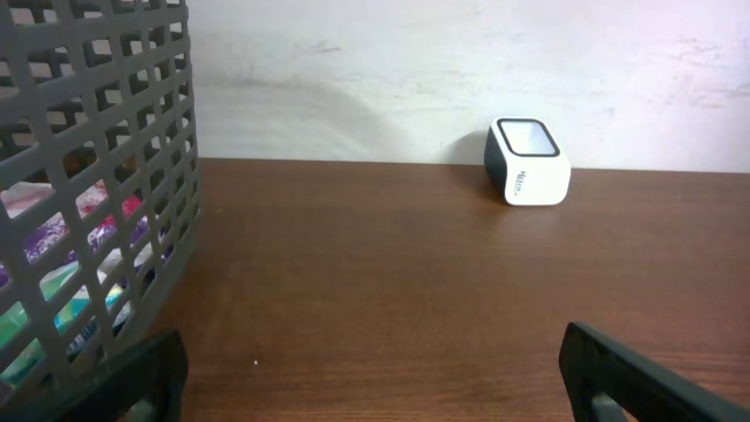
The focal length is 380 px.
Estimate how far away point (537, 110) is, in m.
0.599
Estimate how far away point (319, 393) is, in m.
0.266
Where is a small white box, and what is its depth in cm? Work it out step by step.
Pixel: (527, 164)
Edges: (484, 161), (568, 161)
Size in pixels = 568 - 484 = 84 px
Actual size ≈ 11.8 cm
Distance from the camera = focal length * actual size / size in pixels = 380 * 11.8 / 84 = 53.4 cm
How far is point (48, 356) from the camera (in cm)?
18.8
